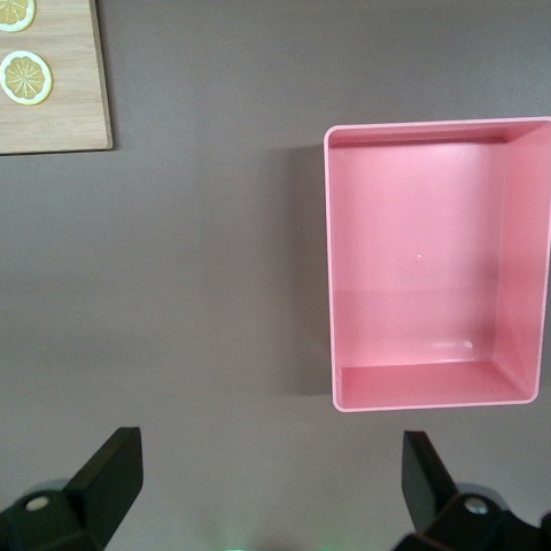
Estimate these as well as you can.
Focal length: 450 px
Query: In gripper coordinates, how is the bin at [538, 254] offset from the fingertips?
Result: That's 275 millimeters right, 47 millimeters up and 337 millimeters forward.
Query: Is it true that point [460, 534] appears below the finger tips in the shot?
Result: Yes.
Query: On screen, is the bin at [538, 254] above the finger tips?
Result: Yes.
